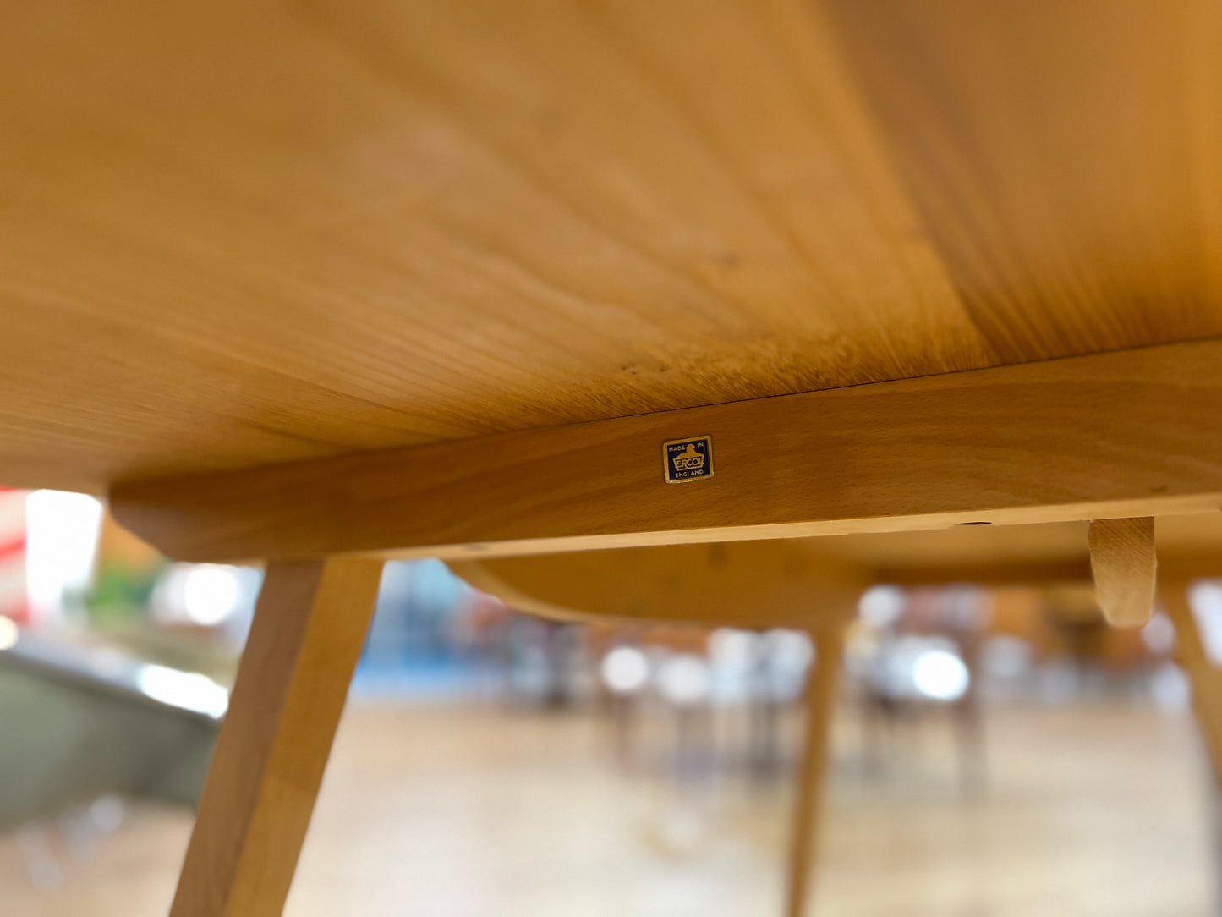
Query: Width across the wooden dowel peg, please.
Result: 3.3 cm
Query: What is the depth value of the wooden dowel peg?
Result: 59.9 cm
